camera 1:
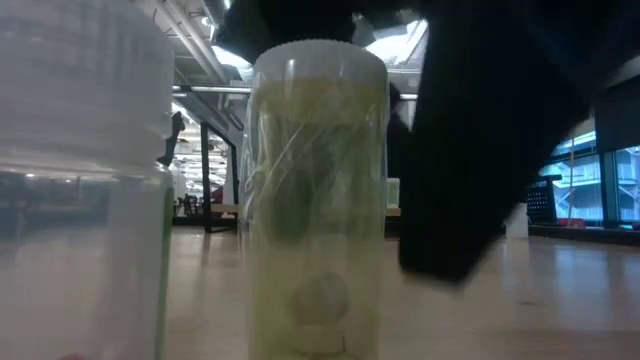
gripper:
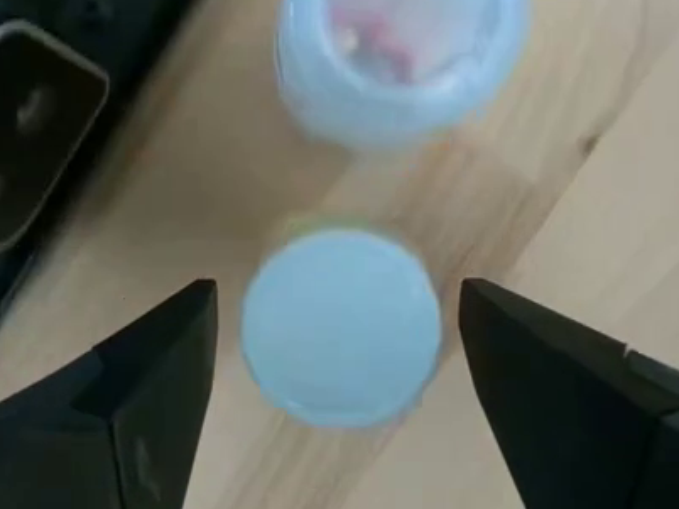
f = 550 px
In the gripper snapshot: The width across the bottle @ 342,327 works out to 0.027m.
